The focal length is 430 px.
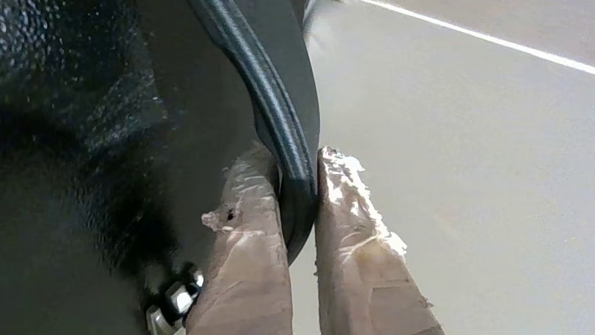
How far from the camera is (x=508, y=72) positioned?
0.44 meters

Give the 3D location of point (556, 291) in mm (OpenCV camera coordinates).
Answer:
(218, 106, 381)

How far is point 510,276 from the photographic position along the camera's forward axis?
1.289 ft

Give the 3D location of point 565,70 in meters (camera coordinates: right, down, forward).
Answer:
(0.246, -0.089, 0.426)

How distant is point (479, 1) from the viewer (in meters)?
0.40

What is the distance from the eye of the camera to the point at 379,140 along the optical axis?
1.478 feet

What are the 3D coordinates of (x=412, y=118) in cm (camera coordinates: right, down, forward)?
(11.4, -4.8, 44.8)

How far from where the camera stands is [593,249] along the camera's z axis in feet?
1.26

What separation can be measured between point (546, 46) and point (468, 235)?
0.18m

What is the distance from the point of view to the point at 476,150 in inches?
16.73

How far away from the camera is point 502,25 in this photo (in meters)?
0.41

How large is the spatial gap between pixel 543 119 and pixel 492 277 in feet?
0.50

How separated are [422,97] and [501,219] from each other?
0.460ft

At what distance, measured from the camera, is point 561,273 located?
0.38 m

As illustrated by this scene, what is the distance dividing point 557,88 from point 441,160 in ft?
0.40

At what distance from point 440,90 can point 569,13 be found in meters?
0.12

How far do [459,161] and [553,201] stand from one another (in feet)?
0.28

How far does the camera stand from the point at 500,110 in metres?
0.43
